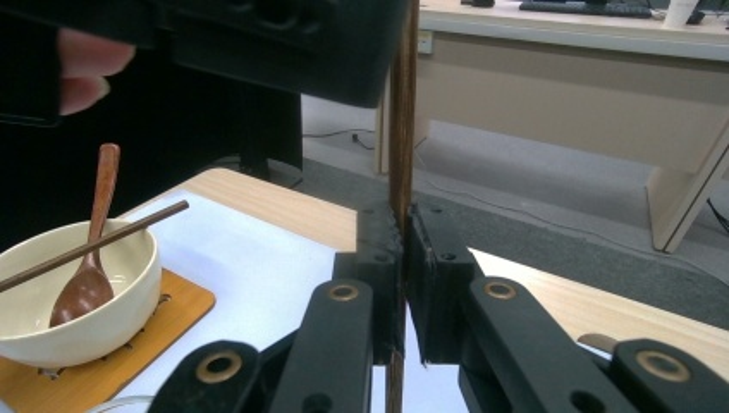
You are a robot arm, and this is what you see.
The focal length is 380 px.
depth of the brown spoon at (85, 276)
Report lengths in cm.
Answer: 29.1 centimeters
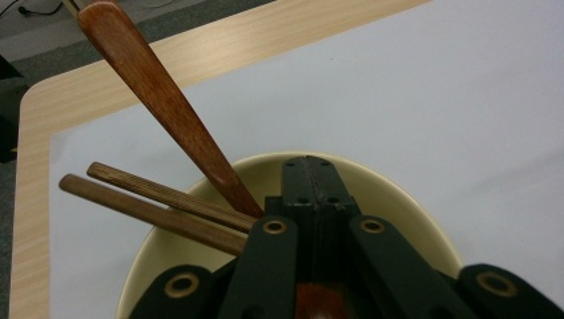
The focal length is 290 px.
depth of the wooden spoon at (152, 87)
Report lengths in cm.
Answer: 10.9 centimeters
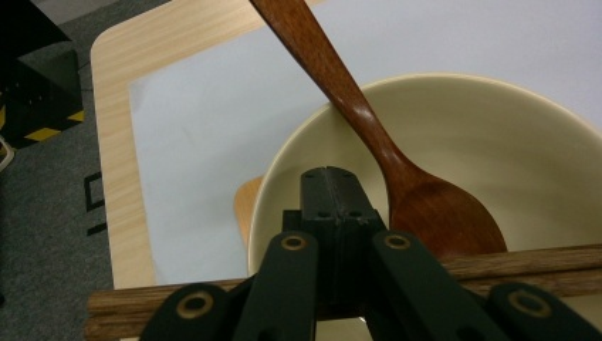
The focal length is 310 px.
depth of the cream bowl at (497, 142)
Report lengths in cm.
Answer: 11.9 centimeters
